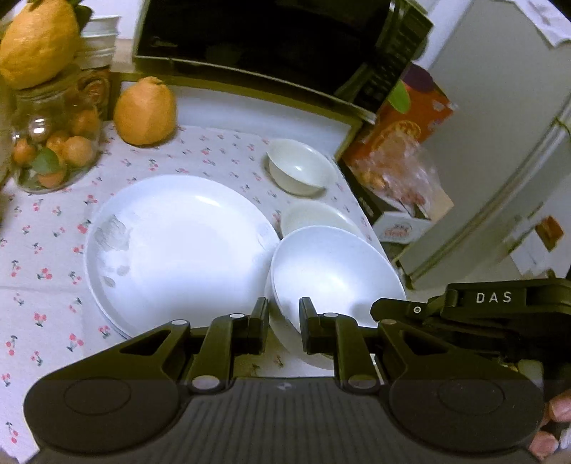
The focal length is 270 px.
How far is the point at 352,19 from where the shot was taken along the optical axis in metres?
0.25

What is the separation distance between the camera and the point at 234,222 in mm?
240

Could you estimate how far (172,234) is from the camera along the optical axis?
0.728 feet

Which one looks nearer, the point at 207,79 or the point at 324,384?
the point at 324,384

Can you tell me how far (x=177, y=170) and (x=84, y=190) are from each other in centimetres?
11.7

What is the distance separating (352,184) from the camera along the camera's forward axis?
0.63 metres

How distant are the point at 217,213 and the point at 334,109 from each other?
334 mm

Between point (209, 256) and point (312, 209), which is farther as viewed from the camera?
point (312, 209)

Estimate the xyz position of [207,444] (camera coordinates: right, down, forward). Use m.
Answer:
(-0.015, 0.038, 0.037)

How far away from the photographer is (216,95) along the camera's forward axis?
0.35 meters

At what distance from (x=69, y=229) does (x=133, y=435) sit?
0.23m

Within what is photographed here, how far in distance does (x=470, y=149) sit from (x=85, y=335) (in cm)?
81.9

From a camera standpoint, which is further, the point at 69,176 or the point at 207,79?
the point at 207,79

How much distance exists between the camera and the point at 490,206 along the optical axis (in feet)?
1.71

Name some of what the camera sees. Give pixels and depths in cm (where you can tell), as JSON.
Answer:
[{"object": "cherry-print cloth", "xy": [53, 250]}, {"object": "fruit carton", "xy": [416, 115], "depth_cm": 53.8}, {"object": "black microwave", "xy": [264, 36], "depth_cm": 26.0}, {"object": "deep white bowl", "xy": [335, 282], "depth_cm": 21.4}, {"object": "large white plate", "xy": [178, 246], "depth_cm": 22.0}]

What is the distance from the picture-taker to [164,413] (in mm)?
43

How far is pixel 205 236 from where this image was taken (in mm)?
234

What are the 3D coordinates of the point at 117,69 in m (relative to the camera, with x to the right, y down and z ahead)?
(-0.247, -0.251, 0.267)
